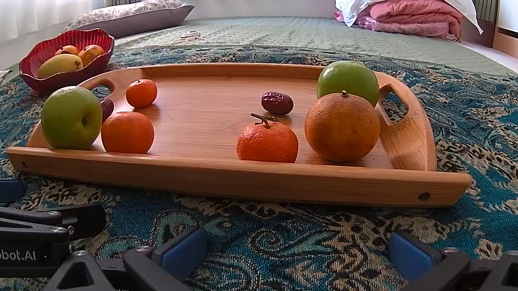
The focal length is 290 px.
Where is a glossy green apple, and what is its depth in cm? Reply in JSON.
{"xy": [354, 78], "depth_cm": 24.1}
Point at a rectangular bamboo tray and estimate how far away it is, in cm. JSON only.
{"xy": [204, 104], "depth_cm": 28.8}
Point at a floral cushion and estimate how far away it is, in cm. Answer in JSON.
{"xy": [119, 21], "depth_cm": 105.5}
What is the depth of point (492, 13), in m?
1.229
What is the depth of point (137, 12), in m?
1.081
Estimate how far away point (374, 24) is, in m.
1.149
